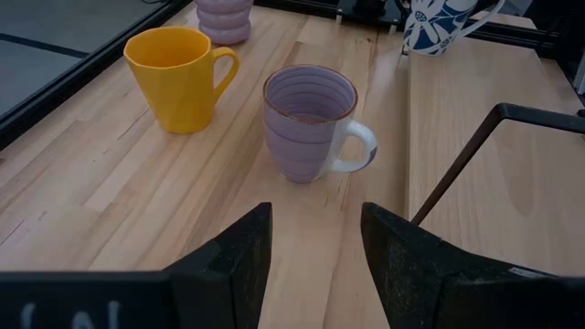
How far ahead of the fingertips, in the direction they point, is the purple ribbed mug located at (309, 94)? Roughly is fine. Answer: 9 in.
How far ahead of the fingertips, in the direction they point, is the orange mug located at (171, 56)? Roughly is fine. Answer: 11 in.
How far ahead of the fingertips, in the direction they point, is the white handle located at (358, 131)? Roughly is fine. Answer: 6 in.
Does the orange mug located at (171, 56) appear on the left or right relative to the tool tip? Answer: Left.
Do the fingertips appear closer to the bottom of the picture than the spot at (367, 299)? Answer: Nope.
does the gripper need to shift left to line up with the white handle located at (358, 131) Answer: Nope.
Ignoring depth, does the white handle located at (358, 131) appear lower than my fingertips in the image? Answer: Nope.
